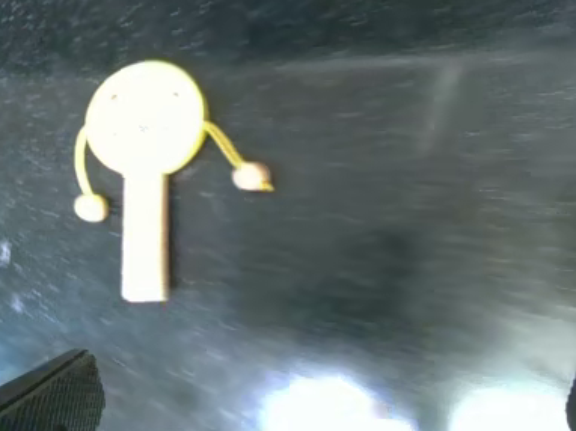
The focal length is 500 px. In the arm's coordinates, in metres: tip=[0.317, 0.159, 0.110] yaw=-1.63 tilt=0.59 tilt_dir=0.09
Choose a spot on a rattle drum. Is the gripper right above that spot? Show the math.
Rattle drum: pixel (145, 133)
Where the gripper would land: (361, 309)
Offset right in the image ≈ -0.088 m
Offset up in the image ≈ 0.069 m
Image right, in the arm's axes = (cos(yaw), sin(yaw)) = (cos(-1.63), sin(-1.63)) = (-0.059, -0.998)
Image up, in the arm's axes = (-sin(yaw), cos(yaw)) = (0.998, -0.059)
Move = offset right * image right + offset up * image up = -0.088 * (-0.059, -0.998) + 0.069 * (0.998, -0.059) = (0.074, 0.084) m
Target = tip + move = (0.317, 0.159) + (0.074, 0.084) = (0.391, 0.243) m
Length of the move = sqrt(0.074^2 + 0.084^2) = 0.112 m
Lined up (within 0.02 m)? 0.112 >= 0.02, so no
